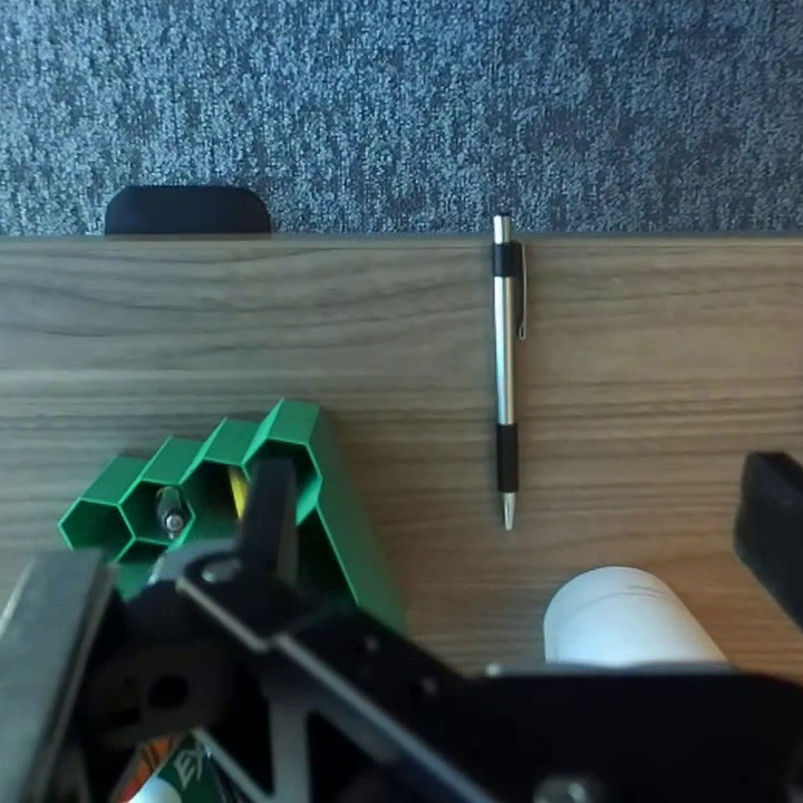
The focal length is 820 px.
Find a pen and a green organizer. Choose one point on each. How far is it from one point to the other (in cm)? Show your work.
Pen: pixel (510, 277), depth ~ 30.0 cm
Green organizer: pixel (108, 522), depth ~ 32.0 cm
Gap in the image plane ~ 17.9 cm
Depth gap = 32.0 - 30.0 = 2.0 cm
Total distance = sqrt(gap in the image plane**2 + depth gap**2) = sqrt(17.9**2 + 2.0**2) = 18.0 cm
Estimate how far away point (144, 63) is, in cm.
96.7
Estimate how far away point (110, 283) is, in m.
0.313
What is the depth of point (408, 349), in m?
0.315
